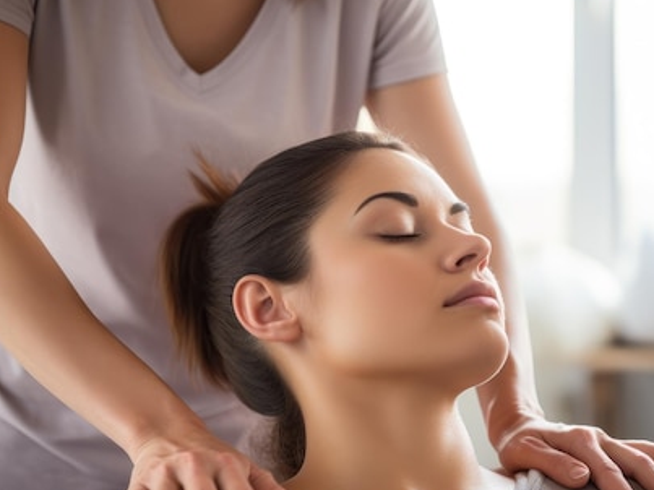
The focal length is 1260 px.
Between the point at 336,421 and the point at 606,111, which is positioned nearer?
the point at 336,421

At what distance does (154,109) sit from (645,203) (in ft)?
7.26

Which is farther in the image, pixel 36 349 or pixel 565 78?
pixel 565 78

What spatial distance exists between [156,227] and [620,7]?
7.22 feet

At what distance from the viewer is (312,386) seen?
1.33m

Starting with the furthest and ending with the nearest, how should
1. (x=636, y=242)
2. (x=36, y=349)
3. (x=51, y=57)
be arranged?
1. (x=636, y=242)
2. (x=51, y=57)
3. (x=36, y=349)

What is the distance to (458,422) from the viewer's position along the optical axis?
134 centimetres

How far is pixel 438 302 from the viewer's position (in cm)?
124

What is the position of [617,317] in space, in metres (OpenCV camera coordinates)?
(0.73, 0.18, 3.20)

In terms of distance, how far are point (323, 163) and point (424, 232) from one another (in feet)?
0.52

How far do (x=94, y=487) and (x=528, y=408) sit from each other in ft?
1.62

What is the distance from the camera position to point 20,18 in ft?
4.31

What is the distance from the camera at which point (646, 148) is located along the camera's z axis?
3.34 metres

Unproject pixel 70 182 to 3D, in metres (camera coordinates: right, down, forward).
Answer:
(-0.29, -0.07, 1.43)

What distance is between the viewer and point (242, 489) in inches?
41.6

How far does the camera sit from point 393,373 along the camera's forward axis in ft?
4.12

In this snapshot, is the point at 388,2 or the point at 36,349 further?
the point at 388,2

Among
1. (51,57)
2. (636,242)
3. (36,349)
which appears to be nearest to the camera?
(36,349)

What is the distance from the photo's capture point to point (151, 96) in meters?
1.41

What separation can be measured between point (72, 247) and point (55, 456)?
24cm

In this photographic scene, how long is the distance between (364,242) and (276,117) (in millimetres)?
289

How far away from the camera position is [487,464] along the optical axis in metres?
3.31

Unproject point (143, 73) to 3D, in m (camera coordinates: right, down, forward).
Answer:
(-0.21, -0.19, 1.41)
